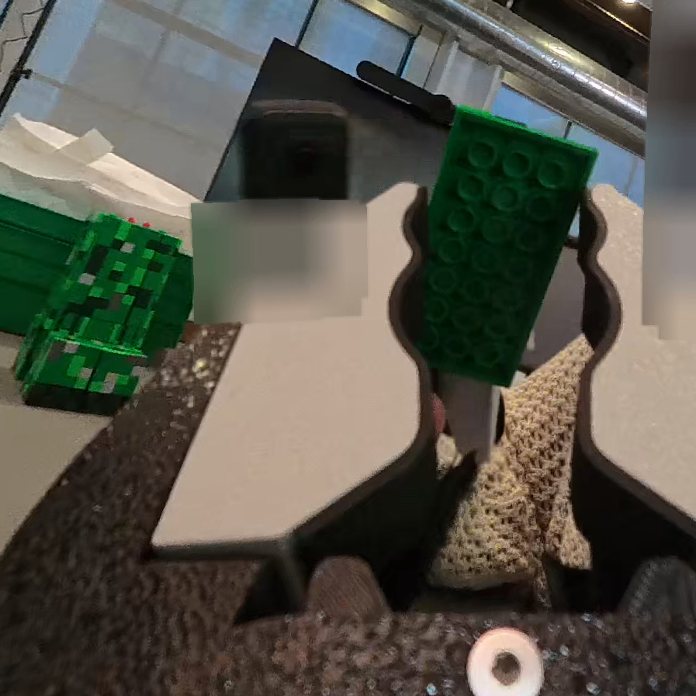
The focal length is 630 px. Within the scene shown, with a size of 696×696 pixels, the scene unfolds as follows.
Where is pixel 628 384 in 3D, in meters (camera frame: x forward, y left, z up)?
(0.076, -0.036, -0.004)

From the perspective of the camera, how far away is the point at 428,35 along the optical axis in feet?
14.18

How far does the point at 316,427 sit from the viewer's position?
3.15 inches

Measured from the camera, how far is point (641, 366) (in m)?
0.08

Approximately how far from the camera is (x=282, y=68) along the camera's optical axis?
113.79 inches

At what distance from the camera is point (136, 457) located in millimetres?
82

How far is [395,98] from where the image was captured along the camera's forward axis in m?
3.04

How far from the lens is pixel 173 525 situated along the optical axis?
0.244 ft

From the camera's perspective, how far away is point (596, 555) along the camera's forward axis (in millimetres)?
77

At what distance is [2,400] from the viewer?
53.0 cm
